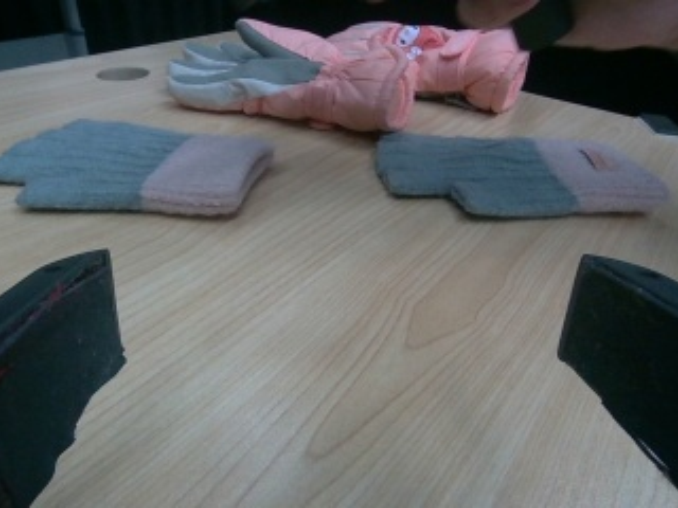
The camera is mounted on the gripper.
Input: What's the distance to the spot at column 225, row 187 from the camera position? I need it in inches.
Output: ~9.0 inches.
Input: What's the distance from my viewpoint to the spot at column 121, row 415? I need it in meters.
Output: ~0.140 meters.
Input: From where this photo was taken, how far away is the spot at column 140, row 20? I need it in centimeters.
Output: ~151.9 centimeters.
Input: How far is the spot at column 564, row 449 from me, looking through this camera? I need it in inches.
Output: ~5.9 inches.
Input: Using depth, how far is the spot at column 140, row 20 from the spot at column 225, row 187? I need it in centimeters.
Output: ~162.9 centimeters.
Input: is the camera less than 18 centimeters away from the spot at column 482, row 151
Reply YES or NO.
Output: NO.
